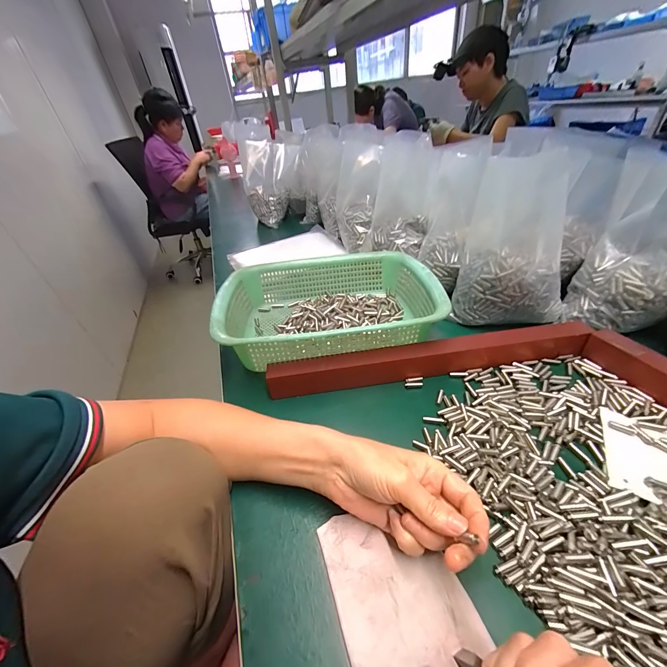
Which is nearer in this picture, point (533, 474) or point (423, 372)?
point (533, 474)

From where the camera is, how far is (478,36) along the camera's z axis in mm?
1104

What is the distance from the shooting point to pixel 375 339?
0.363 metres

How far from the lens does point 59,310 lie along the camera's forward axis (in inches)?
45.44

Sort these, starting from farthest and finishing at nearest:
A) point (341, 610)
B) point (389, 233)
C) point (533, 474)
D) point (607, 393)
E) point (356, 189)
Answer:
point (356, 189)
point (389, 233)
point (607, 393)
point (533, 474)
point (341, 610)

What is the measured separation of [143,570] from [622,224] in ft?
1.898

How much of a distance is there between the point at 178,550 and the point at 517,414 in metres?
0.323

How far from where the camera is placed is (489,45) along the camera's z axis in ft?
3.666

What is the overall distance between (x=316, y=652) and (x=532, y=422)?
0.271m

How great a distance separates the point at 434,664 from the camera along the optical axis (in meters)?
0.185

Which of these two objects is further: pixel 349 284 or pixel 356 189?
pixel 356 189

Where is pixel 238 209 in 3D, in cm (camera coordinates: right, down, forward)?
(-33.6, -43.7, 106.8)

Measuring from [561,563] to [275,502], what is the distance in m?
0.220

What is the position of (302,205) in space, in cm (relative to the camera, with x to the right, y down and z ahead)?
(-9.5, -39.0, 91.7)

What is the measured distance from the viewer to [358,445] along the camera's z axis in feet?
0.770

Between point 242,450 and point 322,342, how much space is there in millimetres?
148

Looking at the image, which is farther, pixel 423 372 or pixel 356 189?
pixel 356 189

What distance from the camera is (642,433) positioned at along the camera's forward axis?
0.284 metres

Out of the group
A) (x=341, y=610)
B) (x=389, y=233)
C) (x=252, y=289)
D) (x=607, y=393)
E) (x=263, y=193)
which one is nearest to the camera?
(x=341, y=610)

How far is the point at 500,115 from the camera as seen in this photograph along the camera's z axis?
1.168m

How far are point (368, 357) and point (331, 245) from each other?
466 mm

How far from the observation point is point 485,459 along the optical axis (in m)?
0.279

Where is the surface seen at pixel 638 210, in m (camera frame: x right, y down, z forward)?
(0.356, -0.144, 0.353)
